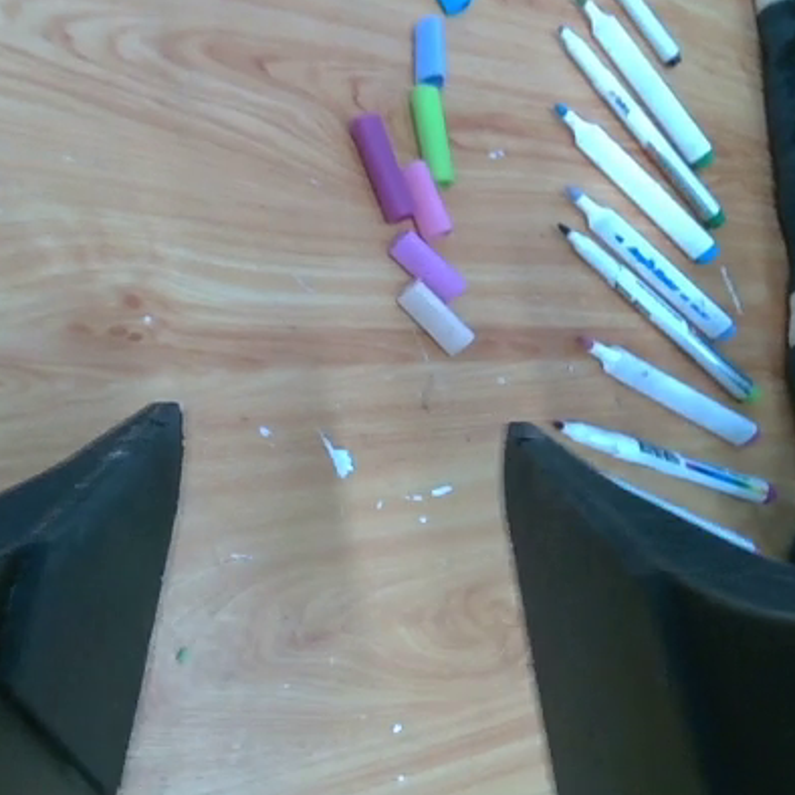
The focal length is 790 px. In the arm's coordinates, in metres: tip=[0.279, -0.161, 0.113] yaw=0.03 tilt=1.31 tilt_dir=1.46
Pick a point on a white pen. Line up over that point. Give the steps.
White pen: pixel (618, 277)
Going straight down, the gripper lands at: (177, 514)
Error right in the picture ~ 0.185 m
Error up in the picture ~ 0.124 m
Picture right, in the arm's axes = (cos(yaw), sin(yaw)) = (cos(0.03), sin(0.03)) = (1.000, 0.030)
Picture up, in the arm's axes = (-sin(yaw), cos(yaw)) = (-0.030, 1.000)
Move = error right * picture right + error up * picture up = 0.185 * (1.000, 0.030) + 0.124 * (-0.030, 1.000) = (0.181, 0.130) m
Target = tip + move = (0.279, -0.161) + (0.181, 0.130) = (0.460, -0.031) m
Distance to move = sqrt(0.181**2 + 0.130**2) = 0.223 m
Lined up to begin with (within 0.02 m)? 0.223 >= 0.02, so no
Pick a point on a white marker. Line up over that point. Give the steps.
White marker: pixel (596, 142)
Going straight down, the gripper lands at: (177, 514)
Error right in the picture ~ 0.177 m
Error up in the picture ~ 0.191 m
Picture right, in the arm's axes = (cos(yaw), sin(yaw)) = (cos(0.03), sin(0.03)) = (1.000, 0.030)
Picture up, in the arm's axes = (-sin(yaw), cos(yaw)) = (-0.030, 1.000)
Move = error right * picture right + error up * picture up = 0.177 * (1.000, 0.030) + 0.191 * (-0.030, 1.000) = (0.171, 0.196) m
Target = tip + move = (0.279, -0.161) + (0.171, 0.196) = (0.450, 0.035) m
Distance to move = sqrt(0.171**2 + 0.196**2) = 0.260 m
Lined up to begin with (within 0.02 m)? 0.260 >= 0.02, so no
